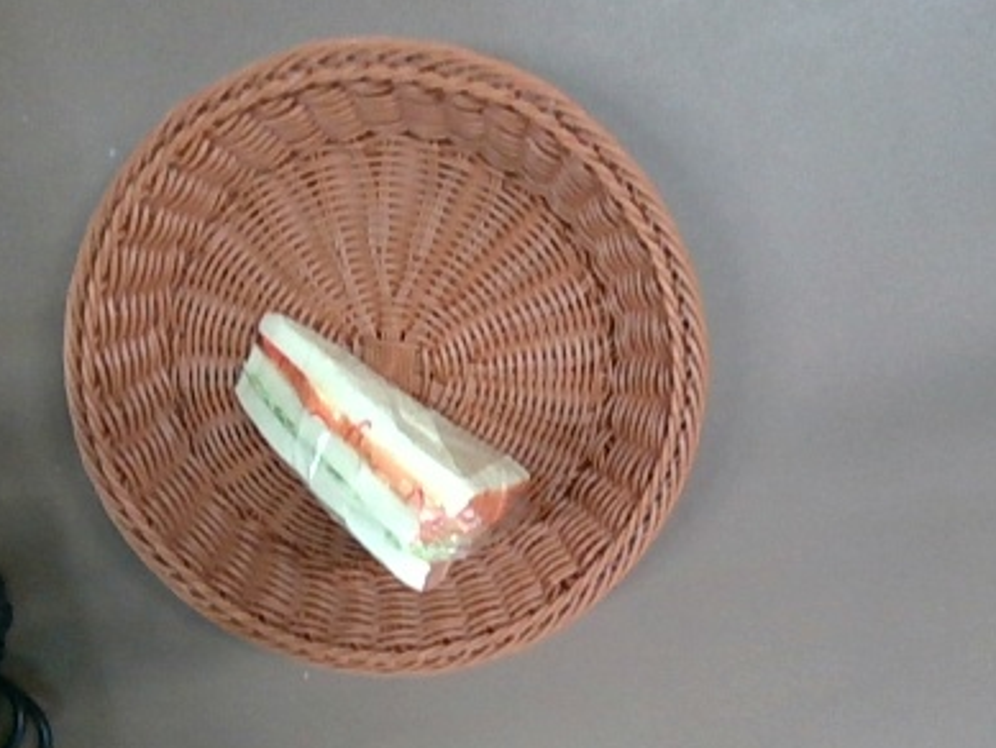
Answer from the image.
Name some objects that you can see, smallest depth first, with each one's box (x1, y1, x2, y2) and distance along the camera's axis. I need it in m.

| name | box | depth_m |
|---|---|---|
| wrapped sandwich | [236, 315, 530, 589] | 0.406 |
| brown wicker basket | [67, 41, 707, 674] | 0.468 |

